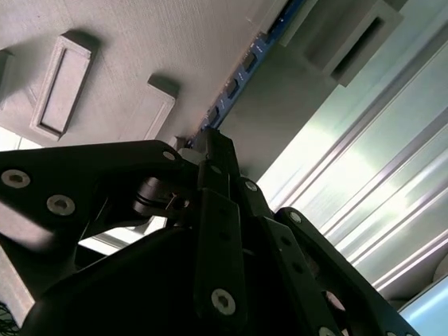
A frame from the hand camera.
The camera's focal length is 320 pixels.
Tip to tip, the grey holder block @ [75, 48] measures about 5.9 centimeters.
